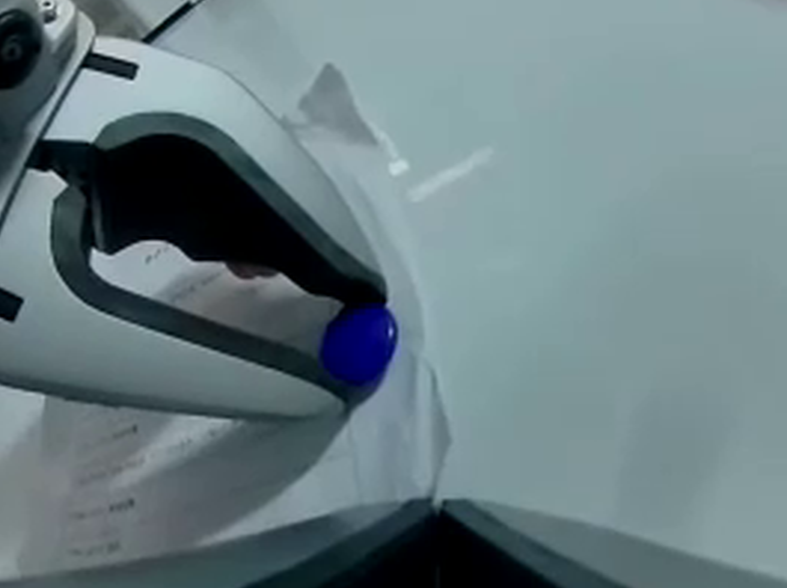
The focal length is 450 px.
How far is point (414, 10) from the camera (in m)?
0.265
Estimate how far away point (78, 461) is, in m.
0.187
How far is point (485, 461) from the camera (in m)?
0.114
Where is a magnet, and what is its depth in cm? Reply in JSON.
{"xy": [357, 340], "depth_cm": 13.4}
